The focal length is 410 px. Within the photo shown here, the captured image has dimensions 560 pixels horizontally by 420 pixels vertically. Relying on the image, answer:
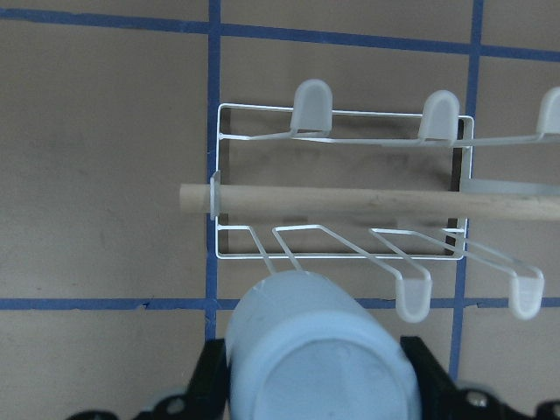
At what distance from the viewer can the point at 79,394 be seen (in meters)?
0.36

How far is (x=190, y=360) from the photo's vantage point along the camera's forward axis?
0.37 meters

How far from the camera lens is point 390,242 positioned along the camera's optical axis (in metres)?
0.38

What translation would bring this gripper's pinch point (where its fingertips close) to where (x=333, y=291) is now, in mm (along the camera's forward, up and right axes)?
(16, 22, 11)

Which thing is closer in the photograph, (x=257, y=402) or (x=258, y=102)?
(x=257, y=402)

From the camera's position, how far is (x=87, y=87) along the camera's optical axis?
33.6 cm

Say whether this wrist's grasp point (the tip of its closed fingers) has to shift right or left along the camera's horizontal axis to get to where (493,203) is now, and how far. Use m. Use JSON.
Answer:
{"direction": "right", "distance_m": 0.093}

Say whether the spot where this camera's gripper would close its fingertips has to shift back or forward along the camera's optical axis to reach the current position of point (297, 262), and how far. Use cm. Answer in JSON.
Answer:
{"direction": "forward", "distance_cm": 20.9}

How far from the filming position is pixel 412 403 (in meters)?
0.13

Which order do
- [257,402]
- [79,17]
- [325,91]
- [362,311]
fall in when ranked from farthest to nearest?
[79,17], [325,91], [362,311], [257,402]

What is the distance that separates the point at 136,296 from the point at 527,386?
15.77 inches

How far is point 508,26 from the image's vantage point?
1.226 feet

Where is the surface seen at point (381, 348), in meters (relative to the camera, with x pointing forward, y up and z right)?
(0.137, -0.047, 0.033)

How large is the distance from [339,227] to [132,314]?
7.92 inches

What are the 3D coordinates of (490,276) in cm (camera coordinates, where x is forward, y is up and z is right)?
(39.9, -6.6, 20.5)

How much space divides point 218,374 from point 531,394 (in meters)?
0.42

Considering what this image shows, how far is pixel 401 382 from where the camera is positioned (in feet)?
0.44

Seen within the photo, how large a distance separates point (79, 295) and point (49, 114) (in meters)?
0.15

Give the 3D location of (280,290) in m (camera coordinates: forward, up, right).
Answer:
(0.174, -0.035, -0.001)

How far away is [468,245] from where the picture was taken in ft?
1.29

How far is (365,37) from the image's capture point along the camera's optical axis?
0.36 metres

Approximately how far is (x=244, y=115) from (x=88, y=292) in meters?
0.20

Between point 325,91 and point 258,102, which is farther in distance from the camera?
point 258,102

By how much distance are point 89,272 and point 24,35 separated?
0.20 m

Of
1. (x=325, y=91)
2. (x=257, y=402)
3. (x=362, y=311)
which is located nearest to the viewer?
(x=257, y=402)

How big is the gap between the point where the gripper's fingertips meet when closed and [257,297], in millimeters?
36

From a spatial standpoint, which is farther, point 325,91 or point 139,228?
point 139,228
